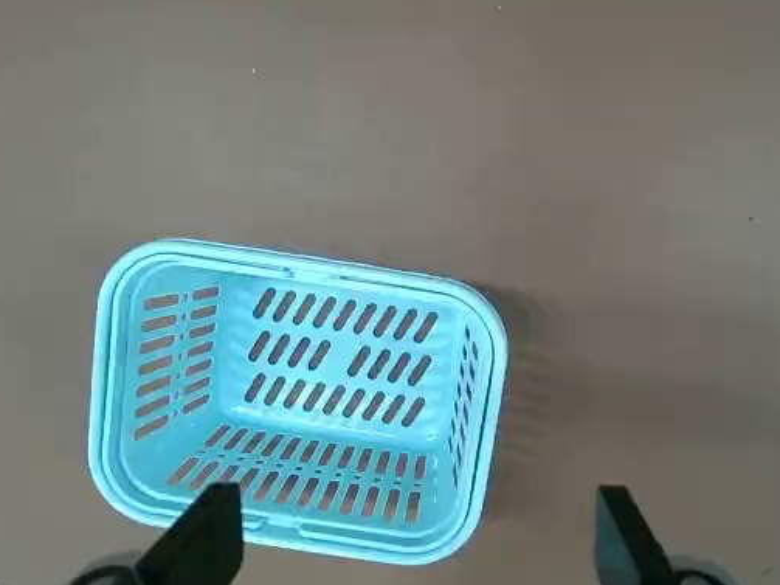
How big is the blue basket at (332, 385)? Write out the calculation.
True size ≈ 31.9 cm
Edge pixels: (94, 371), (494, 432)
Size in pixels = √((494 − 94)² + (432 − 371)²) = 405 px
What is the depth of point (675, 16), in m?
0.599
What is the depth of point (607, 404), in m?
0.648
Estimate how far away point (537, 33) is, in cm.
60.4
